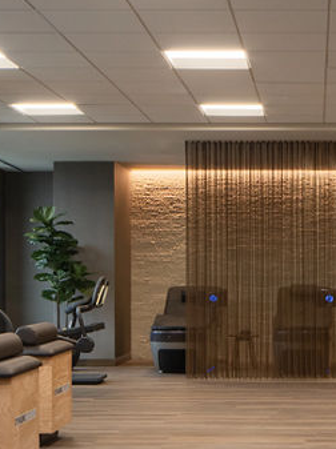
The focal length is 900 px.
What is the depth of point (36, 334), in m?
6.188
